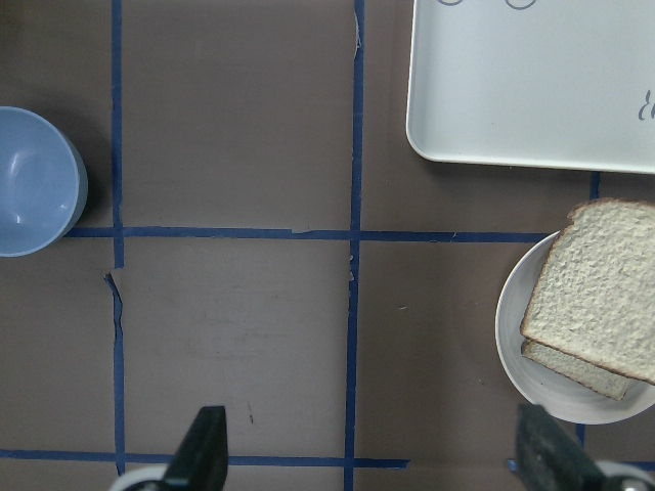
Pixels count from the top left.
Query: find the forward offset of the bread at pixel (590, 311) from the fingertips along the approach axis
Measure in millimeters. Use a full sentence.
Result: The remaining forward travel before the fingers are even with the bread at pixel (590, 311) is 278 mm.
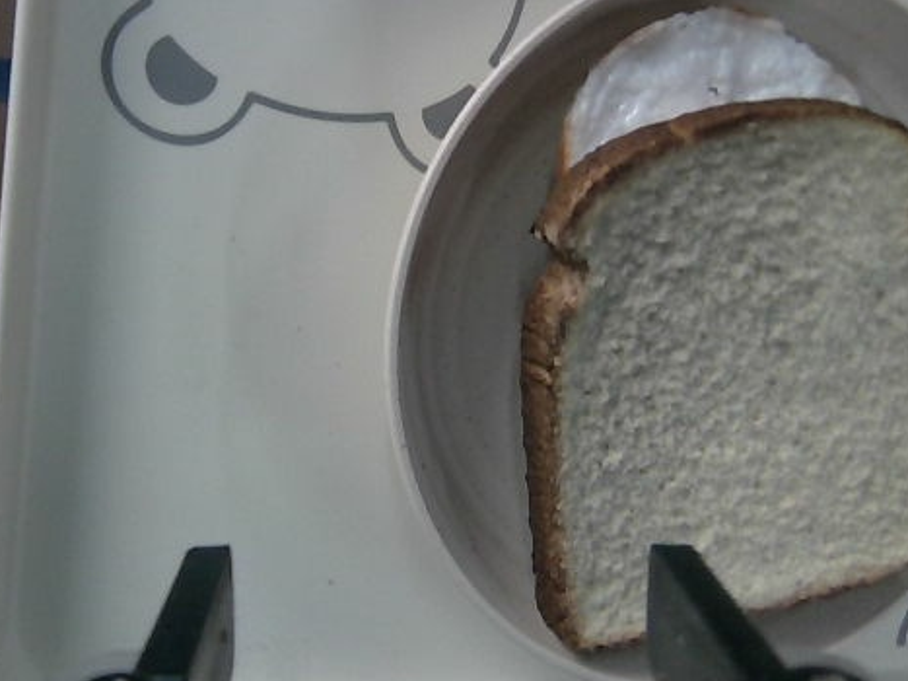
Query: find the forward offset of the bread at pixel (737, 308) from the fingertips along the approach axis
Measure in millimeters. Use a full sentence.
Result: The remaining forward travel before the fingers are even with the bread at pixel (737, 308) is 59 mm.
